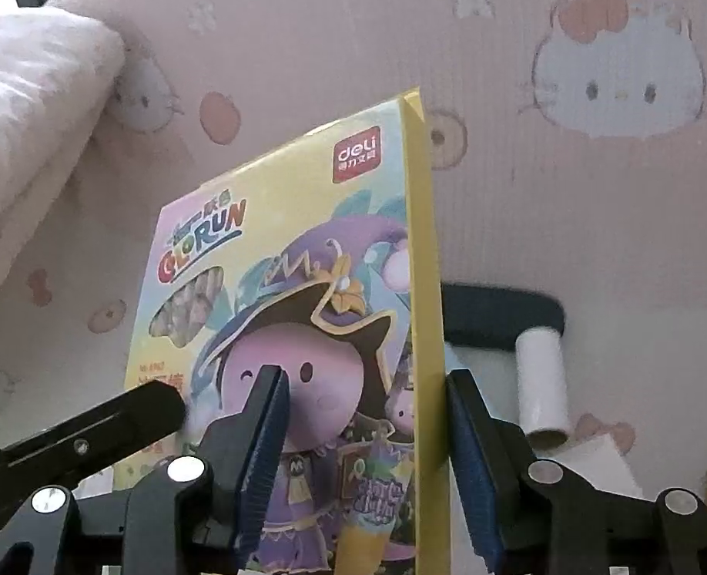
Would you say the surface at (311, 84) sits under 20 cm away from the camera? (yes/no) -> No.
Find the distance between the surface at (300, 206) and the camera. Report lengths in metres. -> The depth is 0.137 m.
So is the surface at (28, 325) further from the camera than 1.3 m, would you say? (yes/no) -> No.
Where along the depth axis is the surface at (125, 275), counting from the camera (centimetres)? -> Depth: 62.9 cm.
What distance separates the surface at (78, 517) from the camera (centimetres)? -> I'd say 6.7 cm.
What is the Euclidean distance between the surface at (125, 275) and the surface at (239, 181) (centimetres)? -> I'd say 55.4 cm.
